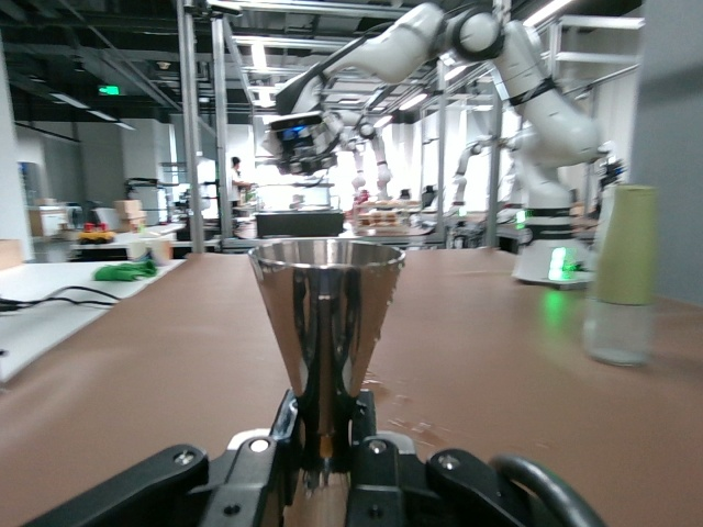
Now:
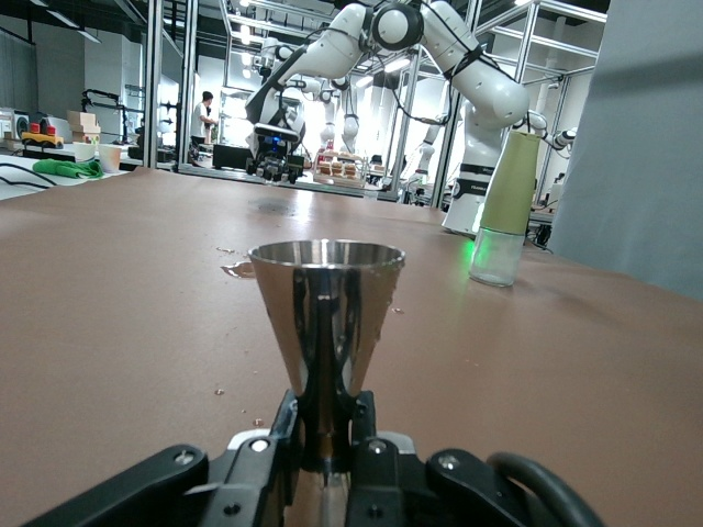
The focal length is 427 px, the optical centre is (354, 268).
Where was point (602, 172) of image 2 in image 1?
[669, 184]
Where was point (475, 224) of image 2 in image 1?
[551, 272]
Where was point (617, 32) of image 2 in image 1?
[660, 34]
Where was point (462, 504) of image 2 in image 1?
on the gripper
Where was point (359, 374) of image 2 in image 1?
on the gripper
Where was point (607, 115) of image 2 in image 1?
[664, 123]
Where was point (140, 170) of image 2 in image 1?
[190, 258]
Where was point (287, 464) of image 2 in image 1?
on the gripper
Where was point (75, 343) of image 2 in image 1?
out of view
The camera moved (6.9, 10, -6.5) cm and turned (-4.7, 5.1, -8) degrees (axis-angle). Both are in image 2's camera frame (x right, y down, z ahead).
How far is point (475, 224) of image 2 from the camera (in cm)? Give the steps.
Same point in image 1: (551, 272)
Lens distortion: small
Corrected for the turn = (551, 272) rotated by (4.7, -5.1, 8) degrees = (507, 261)
Parallax in y = 261 - 224 = 37 px
Pixels from centre = 261 - 268 = -7 px
Depth = (focal length * move down - pixels from centre * move ahead) / parallax = (427 * 10 - (-7) * (-6.5)) / 37 = (4270 - 45.5) / 37 = 4224.5 / 37 = 114.2 cm
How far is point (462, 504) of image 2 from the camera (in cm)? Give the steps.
Same point in image 1: it moves with the camera, so can't triangulate
Depth by eye ≈ 9.9 cm
